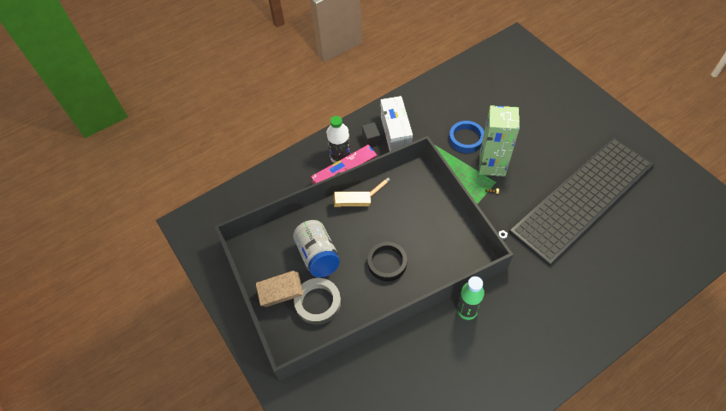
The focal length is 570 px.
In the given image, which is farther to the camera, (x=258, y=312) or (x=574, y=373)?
(x=258, y=312)

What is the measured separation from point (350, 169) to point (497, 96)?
531 millimetres

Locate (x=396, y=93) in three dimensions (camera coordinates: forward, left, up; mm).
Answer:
(1700, -101, 335)

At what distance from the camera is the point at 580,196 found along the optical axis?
1.462 meters

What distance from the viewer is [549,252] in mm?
1382

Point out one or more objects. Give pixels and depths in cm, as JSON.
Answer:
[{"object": "block", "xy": [352, 199], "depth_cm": 145.7}, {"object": "bottle", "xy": [338, 139], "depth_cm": 147.8}]

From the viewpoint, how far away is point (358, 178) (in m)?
1.509

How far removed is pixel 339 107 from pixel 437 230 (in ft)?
4.234

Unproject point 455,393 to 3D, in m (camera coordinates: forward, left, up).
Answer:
(1.231, -0.200, -0.408)

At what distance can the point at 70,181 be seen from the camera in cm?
243.0

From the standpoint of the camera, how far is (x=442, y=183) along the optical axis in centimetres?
151.8

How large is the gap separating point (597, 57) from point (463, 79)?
1.296 metres

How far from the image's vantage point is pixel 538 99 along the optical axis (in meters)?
1.663

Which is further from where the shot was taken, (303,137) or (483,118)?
(303,137)

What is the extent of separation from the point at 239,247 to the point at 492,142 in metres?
0.690

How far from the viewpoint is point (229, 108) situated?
2.615 m

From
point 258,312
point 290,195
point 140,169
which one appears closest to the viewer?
point 258,312

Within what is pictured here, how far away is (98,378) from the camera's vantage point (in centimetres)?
197.3
